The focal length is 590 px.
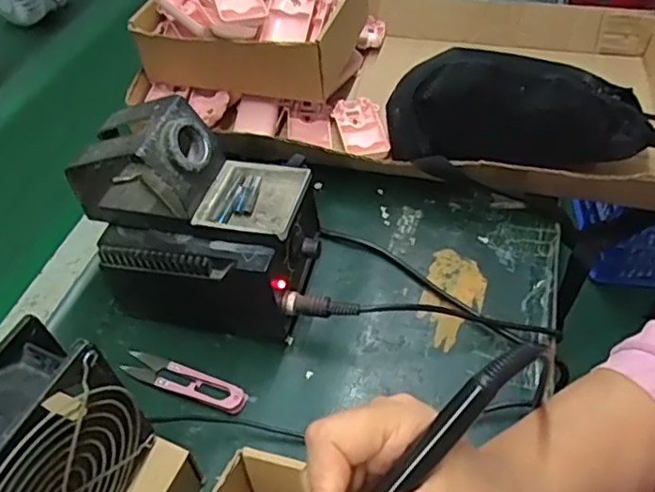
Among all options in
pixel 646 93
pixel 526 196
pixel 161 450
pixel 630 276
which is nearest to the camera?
pixel 161 450

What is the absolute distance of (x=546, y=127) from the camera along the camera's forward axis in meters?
0.54

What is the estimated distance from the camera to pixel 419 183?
0.58m

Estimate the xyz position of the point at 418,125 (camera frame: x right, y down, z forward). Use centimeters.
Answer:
(8.3, -11.0, 53.6)

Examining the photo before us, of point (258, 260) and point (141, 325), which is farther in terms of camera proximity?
point (141, 325)

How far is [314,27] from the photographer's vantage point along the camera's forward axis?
1.937 ft

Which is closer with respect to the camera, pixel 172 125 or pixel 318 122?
pixel 172 125

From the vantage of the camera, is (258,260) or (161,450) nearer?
(161,450)

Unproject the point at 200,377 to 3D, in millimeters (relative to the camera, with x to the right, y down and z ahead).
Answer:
(-97, 100, 449)

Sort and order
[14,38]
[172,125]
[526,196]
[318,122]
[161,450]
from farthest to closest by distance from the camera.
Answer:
1. [14,38]
2. [318,122]
3. [526,196]
4. [172,125]
5. [161,450]

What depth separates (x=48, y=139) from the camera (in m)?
0.80

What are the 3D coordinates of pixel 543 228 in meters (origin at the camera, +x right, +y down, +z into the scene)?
(0.199, -0.016, 0.544)

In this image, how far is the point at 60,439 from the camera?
10.90 inches

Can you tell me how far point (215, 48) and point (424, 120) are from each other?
219 millimetres

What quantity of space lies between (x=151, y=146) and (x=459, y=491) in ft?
0.92

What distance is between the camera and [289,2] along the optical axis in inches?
23.54

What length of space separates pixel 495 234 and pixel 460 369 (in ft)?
0.47

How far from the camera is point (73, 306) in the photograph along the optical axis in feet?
1.60

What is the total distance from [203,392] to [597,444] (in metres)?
0.27

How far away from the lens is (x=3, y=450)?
0.809 feet

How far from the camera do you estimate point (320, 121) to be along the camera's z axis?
0.64 m

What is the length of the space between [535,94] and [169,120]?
1.068ft

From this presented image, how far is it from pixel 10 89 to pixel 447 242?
606 millimetres
